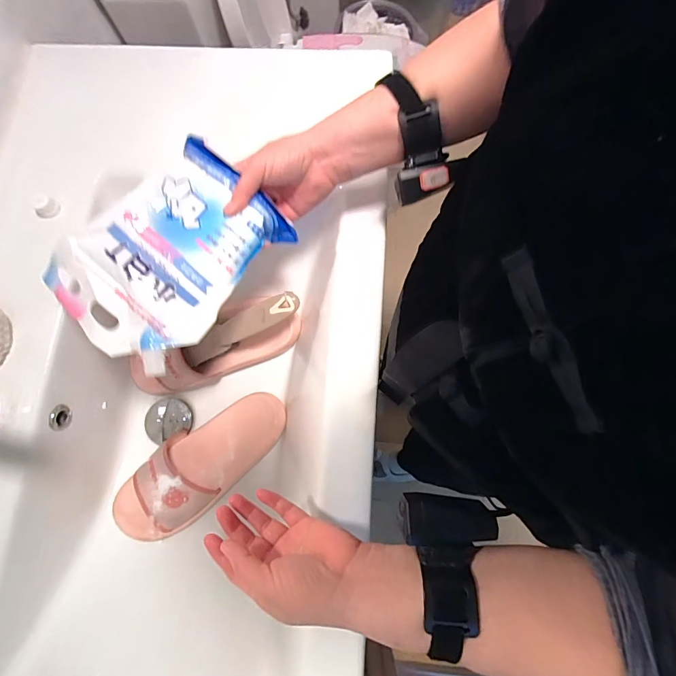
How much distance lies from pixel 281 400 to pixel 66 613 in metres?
0.349

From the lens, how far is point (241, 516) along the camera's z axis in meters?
0.352

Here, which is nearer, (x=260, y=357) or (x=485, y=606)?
(x=485, y=606)

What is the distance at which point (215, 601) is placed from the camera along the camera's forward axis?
45.1 cm

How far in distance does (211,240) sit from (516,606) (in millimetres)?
387

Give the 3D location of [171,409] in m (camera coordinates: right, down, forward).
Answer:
(-0.269, 0.116, 0.614)

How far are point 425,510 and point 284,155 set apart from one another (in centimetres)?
33.2

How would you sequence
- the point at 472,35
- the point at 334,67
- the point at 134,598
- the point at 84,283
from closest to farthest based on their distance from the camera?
the point at 472,35, the point at 84,283, the point at 134,598, the point at 334,67

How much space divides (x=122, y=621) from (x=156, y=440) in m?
0.221

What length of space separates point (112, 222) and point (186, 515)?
1.183 feet

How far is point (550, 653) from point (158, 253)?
431 mm

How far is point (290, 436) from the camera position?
1.787 ft

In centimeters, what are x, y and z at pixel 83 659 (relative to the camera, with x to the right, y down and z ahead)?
(-27.9, 35.2, 41.5)

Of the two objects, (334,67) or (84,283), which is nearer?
(84,283)

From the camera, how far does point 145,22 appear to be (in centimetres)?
67.9

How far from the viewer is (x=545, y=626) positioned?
0.784ft

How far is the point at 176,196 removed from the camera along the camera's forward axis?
38.2cm

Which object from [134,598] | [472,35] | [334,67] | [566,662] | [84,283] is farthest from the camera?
[334,67]

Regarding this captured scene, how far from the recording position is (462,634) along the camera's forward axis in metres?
0.248

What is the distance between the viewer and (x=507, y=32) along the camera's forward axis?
29.8 centimetres

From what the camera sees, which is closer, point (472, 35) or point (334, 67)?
point (472, 35)

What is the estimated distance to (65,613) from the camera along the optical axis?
17.47 inches

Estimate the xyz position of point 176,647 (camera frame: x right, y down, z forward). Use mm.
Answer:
(-178, 341, 417)
